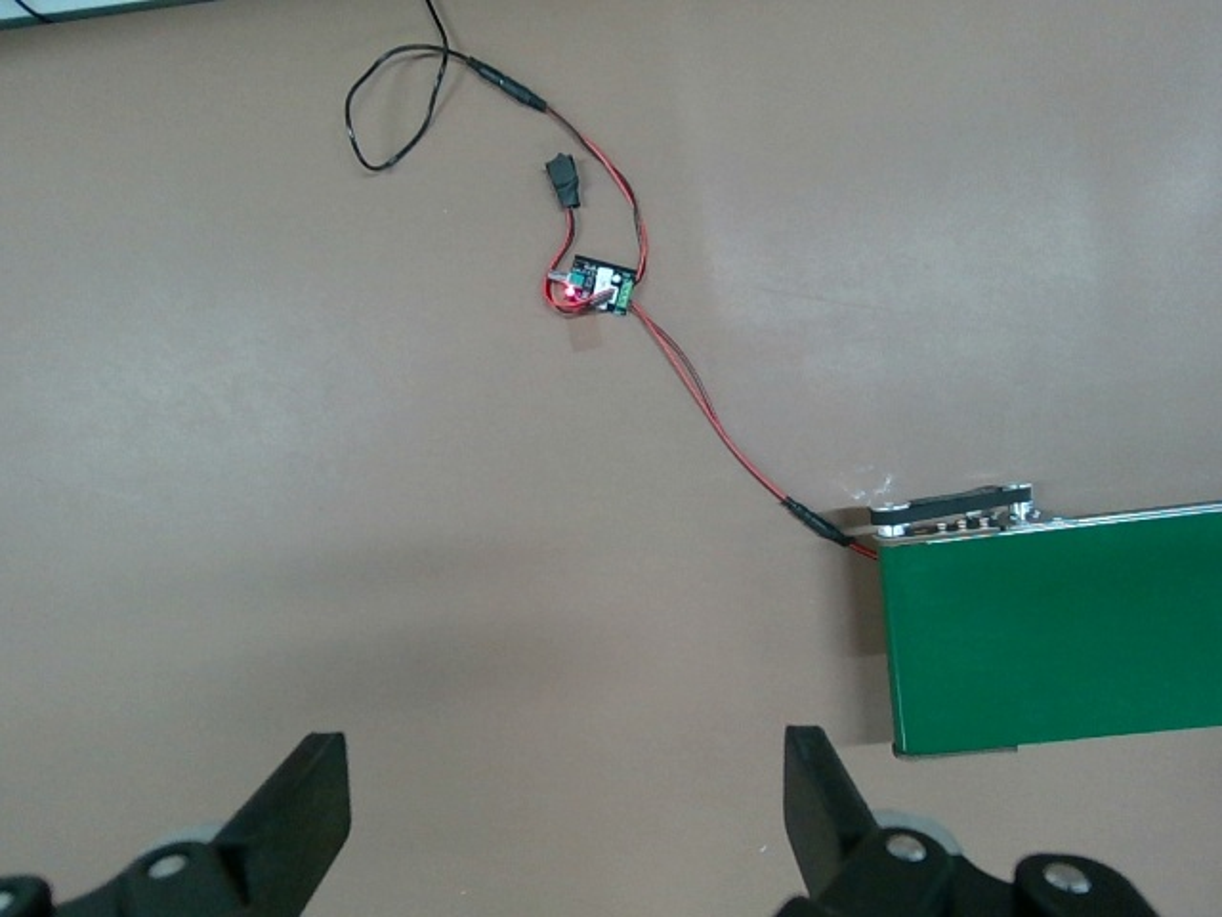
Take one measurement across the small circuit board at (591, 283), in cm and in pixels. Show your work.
Real size ≈ 4.9 cm
Edge pixels: (567, 277), (630, 293)
Apparent size = √((630 − 567)² + (293 − 277)²) = 65 px
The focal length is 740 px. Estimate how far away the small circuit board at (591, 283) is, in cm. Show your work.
Depth = focal length × real size / apparent size = 740 × 4.9 / 65 = 55.8 cm
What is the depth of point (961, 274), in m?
0.56
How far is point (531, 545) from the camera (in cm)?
58.7
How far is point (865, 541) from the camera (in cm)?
57.4
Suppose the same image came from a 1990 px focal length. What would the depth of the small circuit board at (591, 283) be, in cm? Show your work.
Depth = focal length × real size / apparent size = 1990 × 4.9 / 65 = 150.0 cm
